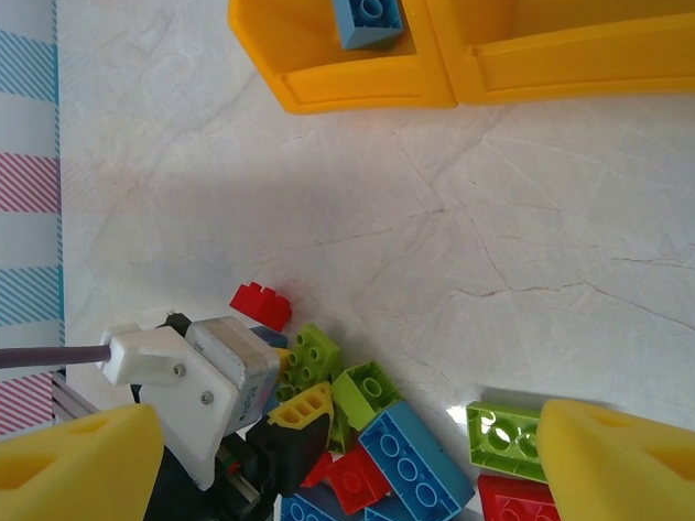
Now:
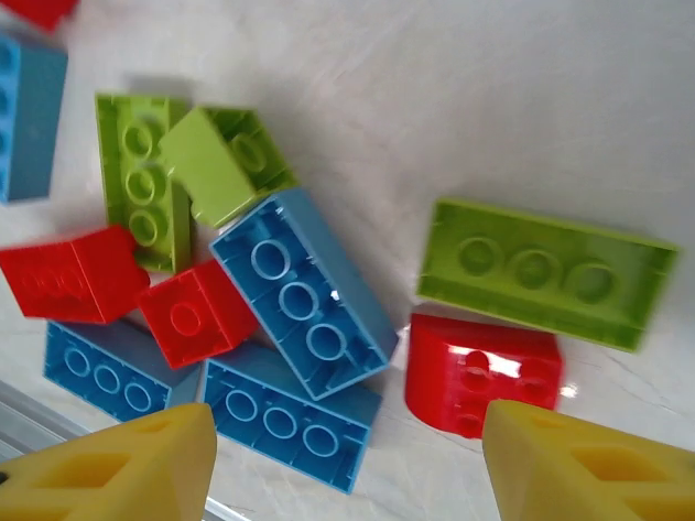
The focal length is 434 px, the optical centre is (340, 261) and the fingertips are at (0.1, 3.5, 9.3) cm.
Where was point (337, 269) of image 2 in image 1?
[425, 450]
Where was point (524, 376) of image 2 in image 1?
[539, 514]
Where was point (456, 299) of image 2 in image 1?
[493, 464]
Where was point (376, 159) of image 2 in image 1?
[439, 381]
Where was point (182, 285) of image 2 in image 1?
[347, 461]
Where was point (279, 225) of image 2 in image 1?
[391, 425]
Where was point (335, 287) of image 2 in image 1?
[422, 461]
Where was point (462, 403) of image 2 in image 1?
out of view
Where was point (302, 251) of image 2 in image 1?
[406, 439]
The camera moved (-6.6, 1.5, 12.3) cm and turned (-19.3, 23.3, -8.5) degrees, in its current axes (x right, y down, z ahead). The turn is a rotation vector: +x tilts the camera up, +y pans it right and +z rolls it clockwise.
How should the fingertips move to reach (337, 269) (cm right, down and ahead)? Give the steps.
In image 1: (425, 450)
Lens distortion: small
Without the rotation = (425, 450) rotated by (19.3, -23.3, 8.5) degrees = (229, 290)
Shift in x = 229 - 337 = -108 px
Pixels from centre = 229 - 340 = -111 px
Depth = (focal length × move right - pixels from centre × move ahead) / shift = (434 × (-6.6) - (-111) × 12.3) / (-108) = (-2864.4 - (-1365.3)) / (-108) = -1499.1 / (-108) = 13.9 cm
Right of the camera = (x - centre x) × depth / focal length = (337 - 340) × 13.9 / 434 = -0.1 cm
Down from the camera = (y - centre y) × depth / focal length = (269 - 261) × 13.9 / 434 = 0.3 cm
From the fingertips = (right, down, depth) - fingertips = (-0.1, 0.3, 13.9) - (0.1, 3.5, 9.3) = (-0.2, -3.2, 4.6) cm
Between the fingers? no
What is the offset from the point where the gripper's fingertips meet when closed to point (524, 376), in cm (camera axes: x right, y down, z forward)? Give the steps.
In image 1: (539, 514)
Lens distortion: small
Without the rotation = (539, 514) rotated by (19.3, -23.3, 8.5) degrees = (316, 342)
Shift in x = 316 - 524 = -208 px
Pixels from centre = 316 - 340 = -24 px
Depth = (focal length × move right - pixels from centre × move ahead) / shift = (434 × (-6.6) - (-24) × 12.3) / (-208) = (-2864.4 - (-295.2)) / (-208) = -2569.2 / (-208) = 12.4 cm
Right of the camera = (x - centre x) × depth / focal length = (524 - 340) × 12.4 / 434 = 5.3 cm
Down from the camera = (y - centre y) × depth / focal length = (376 - 261) × 12.4 / 434 = 3.3 cm
From the fingertips = (right, down, depth) - fingertips = (5.3, 3.3, 12.4) - (0.1, 3.5, 9.3) = (5.2, -0.2, 3.1) cm
Between the fingers? no
